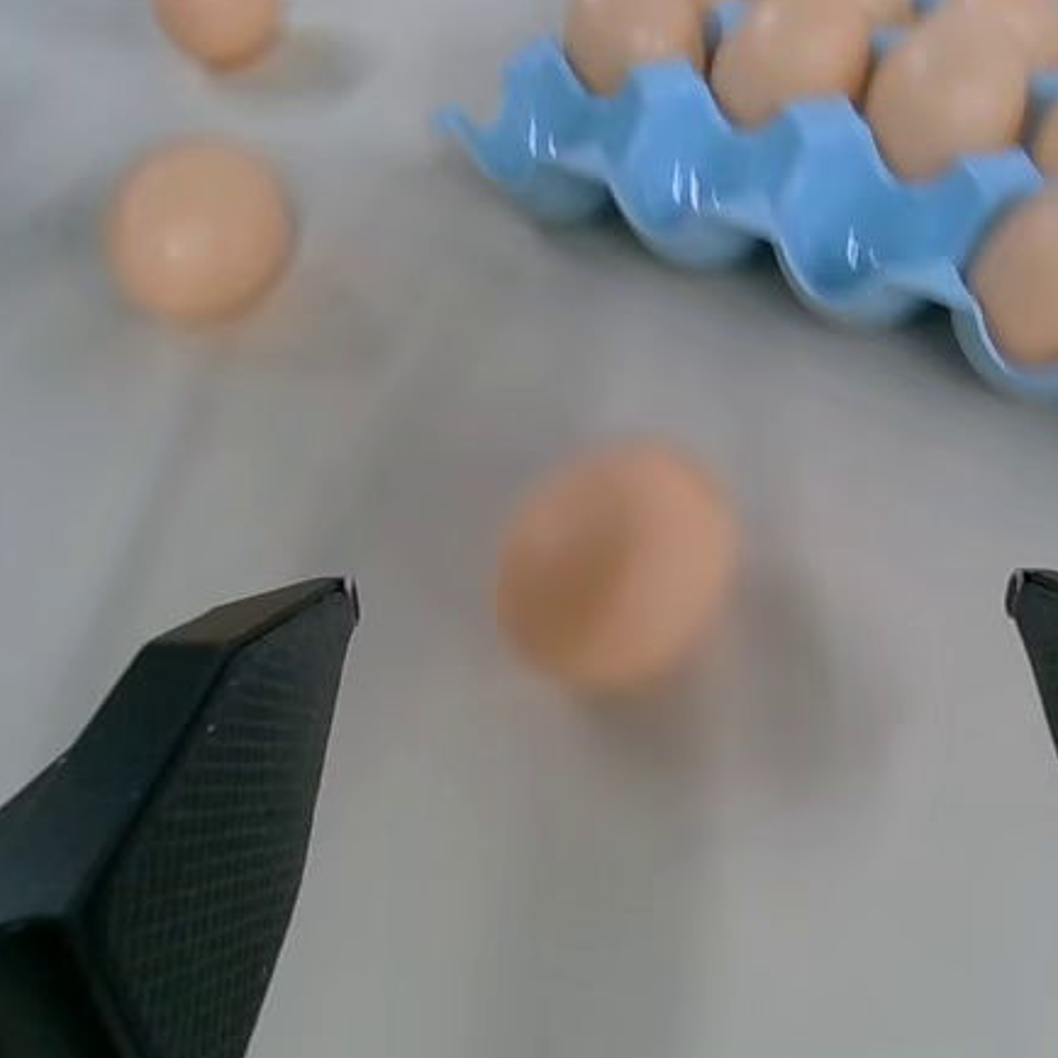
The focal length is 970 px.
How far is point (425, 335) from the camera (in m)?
0.244
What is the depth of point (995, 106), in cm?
24.5
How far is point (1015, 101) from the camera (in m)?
0.247
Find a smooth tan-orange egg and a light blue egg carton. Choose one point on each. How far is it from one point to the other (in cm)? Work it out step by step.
Smooth tan-orange egg: pixel (201, 210), depth: about 22.8 cm
Light blue egg carton: pixel (844, 225), depth: about 24.7 cm
Difference across the image: about 15.7 cm
Depth difference = 24.7 - 22.8 = 1.9 cm
Distance = sqrt(difference across the image^2 + depth difference^2) = sqrt(15.7^2 + 1.9^2) = 15.8 cm
